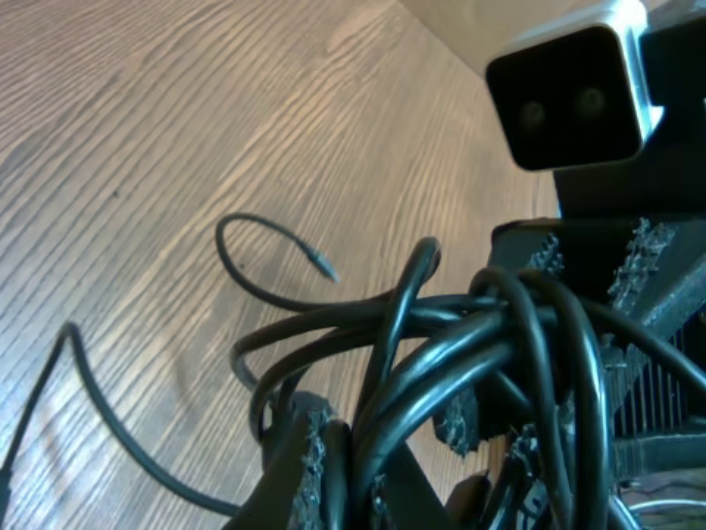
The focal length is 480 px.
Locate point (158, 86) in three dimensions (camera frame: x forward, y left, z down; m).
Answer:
(0.422, 0.173, -0.158)

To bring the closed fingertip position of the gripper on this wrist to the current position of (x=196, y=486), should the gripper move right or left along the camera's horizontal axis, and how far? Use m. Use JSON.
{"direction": "left", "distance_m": 0.099}

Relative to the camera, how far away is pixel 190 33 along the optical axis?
474 mm

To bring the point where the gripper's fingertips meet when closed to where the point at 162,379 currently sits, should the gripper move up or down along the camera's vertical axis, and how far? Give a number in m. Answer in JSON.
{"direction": "down", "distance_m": 0.042}

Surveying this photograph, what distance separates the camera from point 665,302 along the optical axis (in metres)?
0.109

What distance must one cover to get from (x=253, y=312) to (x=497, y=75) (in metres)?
0.278

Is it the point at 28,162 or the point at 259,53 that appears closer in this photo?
the point at 28,162

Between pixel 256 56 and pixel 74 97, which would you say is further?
pixel 256 56

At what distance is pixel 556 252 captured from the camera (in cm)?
15.7

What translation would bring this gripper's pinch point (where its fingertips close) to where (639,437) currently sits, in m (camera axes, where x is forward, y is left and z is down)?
(0.017, -0.068, 0.007)

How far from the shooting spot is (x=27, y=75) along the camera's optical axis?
35.7cm

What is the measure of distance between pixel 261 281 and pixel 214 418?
0.116m

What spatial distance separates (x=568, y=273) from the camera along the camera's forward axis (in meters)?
0.159

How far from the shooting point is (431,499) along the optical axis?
6.1 centimetres

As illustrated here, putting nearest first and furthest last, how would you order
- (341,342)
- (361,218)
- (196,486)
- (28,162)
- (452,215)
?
(341,342), (196,486), (28,162), (361,218), (452,215)

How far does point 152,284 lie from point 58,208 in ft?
0.266

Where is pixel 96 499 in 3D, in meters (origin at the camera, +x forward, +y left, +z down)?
(0.270, 0.146, 0.134)

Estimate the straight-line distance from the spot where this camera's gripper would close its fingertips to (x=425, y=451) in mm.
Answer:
350

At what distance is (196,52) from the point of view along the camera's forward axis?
46.6cm

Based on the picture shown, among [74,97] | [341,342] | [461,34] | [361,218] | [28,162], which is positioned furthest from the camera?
[461,34]

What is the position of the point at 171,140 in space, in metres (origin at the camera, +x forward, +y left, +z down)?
(0.406, 0.154, -0.105)

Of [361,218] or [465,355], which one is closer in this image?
[465,355]

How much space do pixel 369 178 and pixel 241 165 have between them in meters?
0.153

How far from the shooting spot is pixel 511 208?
2.229 ft

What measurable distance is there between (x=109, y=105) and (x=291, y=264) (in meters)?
0.196

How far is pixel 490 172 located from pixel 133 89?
480 mm

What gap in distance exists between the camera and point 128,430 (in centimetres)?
29.4
